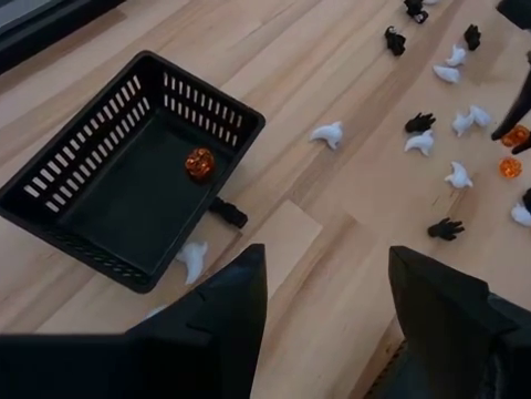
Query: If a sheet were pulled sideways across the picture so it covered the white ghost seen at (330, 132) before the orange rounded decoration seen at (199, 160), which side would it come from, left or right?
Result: right
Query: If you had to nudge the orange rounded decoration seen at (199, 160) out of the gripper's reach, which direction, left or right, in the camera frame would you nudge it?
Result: left
